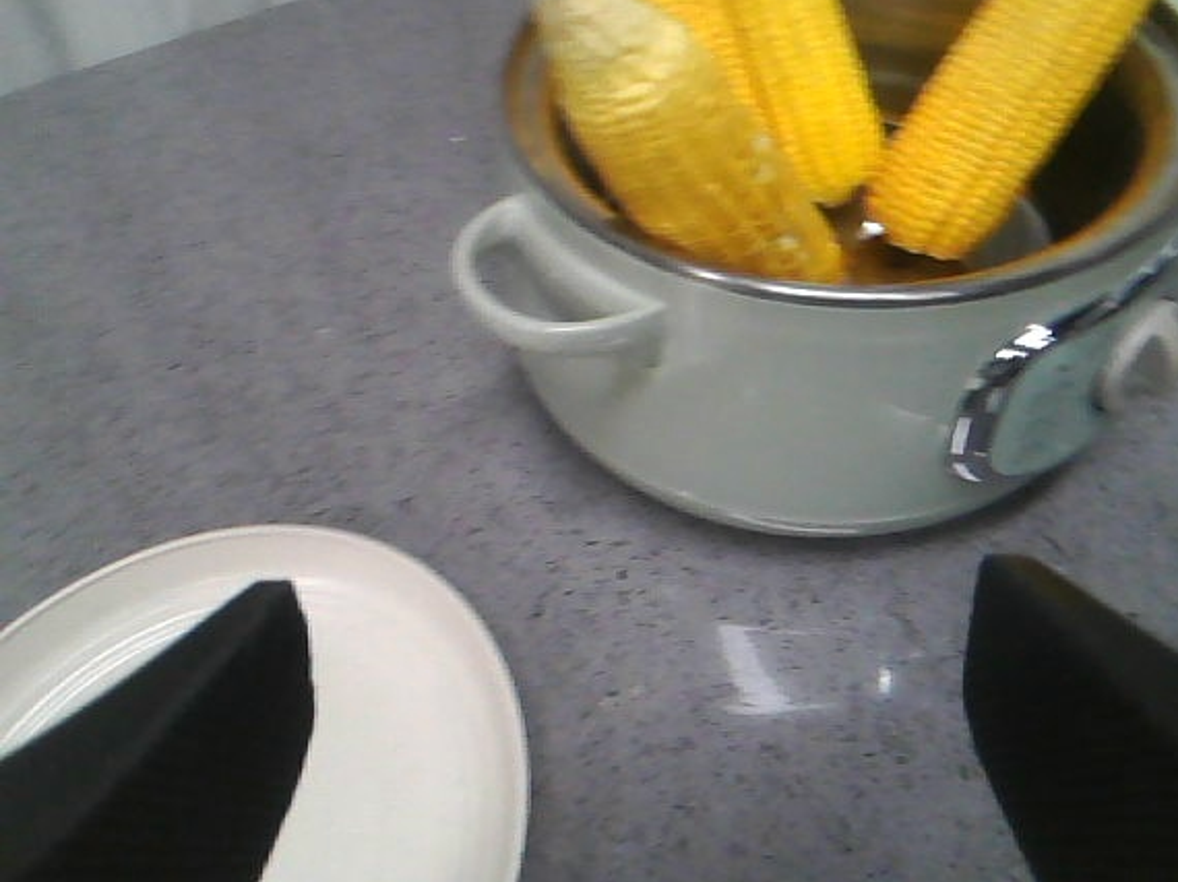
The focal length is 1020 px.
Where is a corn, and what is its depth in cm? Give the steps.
Pixel: (1048, 29)
Edge pixels: (966, 32), (1079, 108)
Span in the image = √((1079 - 966)² + (108 - 32)²) = 136 px
Actual span ≈ 4.7 cm
Distance = focal length · actual span / span in the image = 1020 · 4.7 / 136 = 35.2 cm
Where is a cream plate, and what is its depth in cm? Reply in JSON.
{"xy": [406, 814], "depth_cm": 30.7}
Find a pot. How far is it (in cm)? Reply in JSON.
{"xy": [773, 405], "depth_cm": 30.4}
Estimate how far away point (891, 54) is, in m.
0.431
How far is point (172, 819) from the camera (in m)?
0.086
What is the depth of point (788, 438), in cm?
31.3
